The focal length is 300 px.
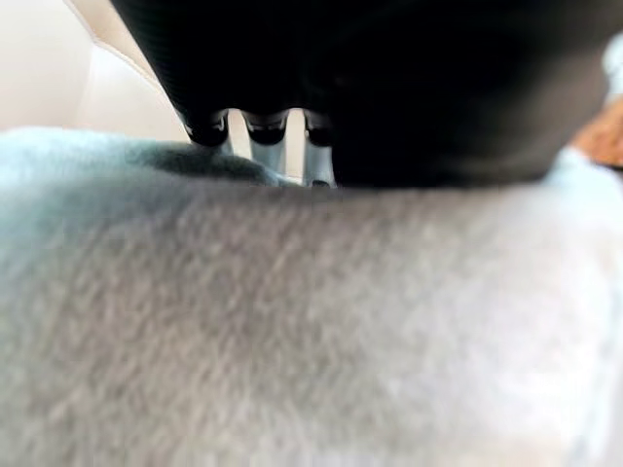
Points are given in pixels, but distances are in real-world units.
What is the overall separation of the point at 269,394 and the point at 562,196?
76 millimetres

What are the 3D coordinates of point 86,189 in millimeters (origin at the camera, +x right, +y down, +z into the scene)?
(-53, -14, 70)

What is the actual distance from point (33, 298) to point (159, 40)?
60 millimetres

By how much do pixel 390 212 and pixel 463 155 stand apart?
0.061 ft

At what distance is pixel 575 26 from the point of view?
0.138 feet

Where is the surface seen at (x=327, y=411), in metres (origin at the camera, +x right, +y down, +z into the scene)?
(0.002, 0.032, 0.061)

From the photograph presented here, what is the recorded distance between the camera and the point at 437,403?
0.197 ft

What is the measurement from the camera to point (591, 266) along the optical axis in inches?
2.53

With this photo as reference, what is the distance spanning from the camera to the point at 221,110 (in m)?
0.090

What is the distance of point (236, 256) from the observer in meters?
0.068

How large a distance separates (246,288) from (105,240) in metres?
0.032

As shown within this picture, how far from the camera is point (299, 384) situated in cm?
6.3

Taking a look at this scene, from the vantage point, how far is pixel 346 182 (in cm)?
7.9

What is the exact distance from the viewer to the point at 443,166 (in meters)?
0.065

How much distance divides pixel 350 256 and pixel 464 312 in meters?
0.026

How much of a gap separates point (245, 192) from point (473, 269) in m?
0.054

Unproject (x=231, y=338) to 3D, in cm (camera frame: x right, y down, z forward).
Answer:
(-1.8, 1.8, 6.4)

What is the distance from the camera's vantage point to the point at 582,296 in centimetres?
6.3
